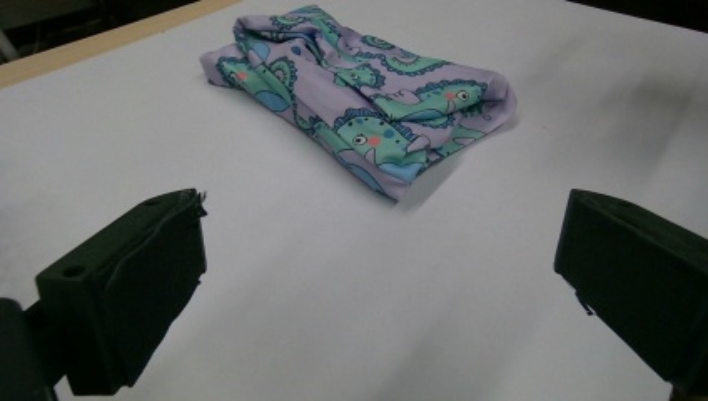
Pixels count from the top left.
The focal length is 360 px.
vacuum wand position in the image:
can't see any vacuum wand
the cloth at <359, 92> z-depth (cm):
25.8
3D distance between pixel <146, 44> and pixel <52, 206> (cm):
21.8
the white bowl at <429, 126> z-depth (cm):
not in frame
